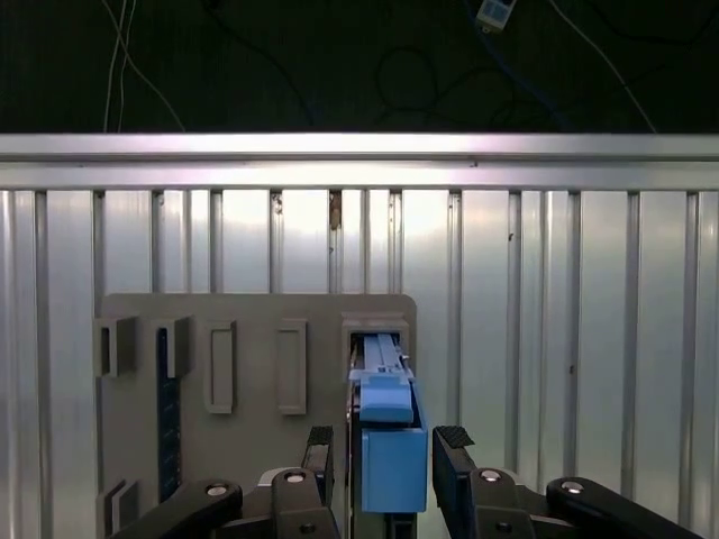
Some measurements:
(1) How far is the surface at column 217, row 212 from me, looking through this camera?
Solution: It's 30.3 centimeters away.
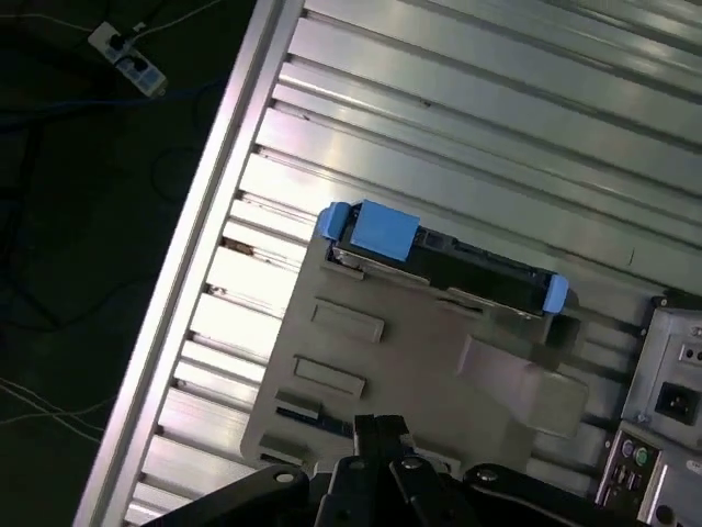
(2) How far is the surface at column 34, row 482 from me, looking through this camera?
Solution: It's 117.0 centimeters away.
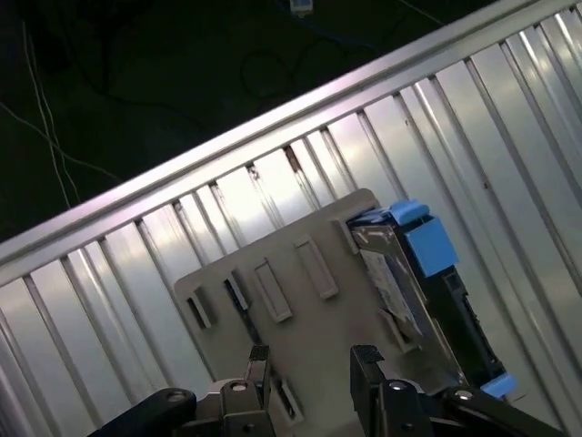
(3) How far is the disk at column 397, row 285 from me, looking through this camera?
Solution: It's 23.4 centimeters away.
